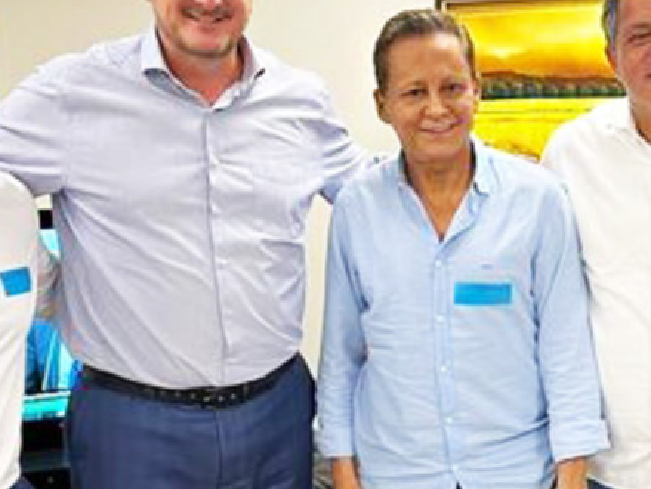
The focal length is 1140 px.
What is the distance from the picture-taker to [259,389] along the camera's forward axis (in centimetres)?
212

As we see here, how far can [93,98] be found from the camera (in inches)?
83.8

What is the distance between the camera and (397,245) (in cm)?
196

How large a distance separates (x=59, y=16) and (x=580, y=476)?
3.05 metres

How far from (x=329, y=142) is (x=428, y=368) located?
1.93ft

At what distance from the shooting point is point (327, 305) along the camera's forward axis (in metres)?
2.07

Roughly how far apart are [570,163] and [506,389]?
1.38 feet

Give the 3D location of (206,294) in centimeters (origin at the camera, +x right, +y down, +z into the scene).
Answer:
(-21, 9, 208)

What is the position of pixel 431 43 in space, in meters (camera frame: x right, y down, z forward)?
(0.18, -0.33, 1.87)

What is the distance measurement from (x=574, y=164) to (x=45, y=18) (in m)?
2.86

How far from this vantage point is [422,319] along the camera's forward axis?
6.32 ft

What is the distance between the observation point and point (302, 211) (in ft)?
7.29

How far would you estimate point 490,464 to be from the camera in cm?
191

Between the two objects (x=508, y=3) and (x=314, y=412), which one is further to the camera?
(x=508, y=3)

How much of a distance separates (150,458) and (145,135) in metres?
0.58

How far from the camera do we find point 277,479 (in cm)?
213

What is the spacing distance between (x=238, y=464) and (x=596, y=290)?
0.71 metres

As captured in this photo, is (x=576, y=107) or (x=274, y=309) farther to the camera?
(x=576, y=107)

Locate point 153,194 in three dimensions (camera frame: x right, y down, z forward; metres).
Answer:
(-0.30, -0.09, 2.08)

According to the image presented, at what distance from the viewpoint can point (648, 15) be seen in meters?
1.85

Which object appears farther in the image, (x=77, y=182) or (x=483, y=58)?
(x=483, y=58)
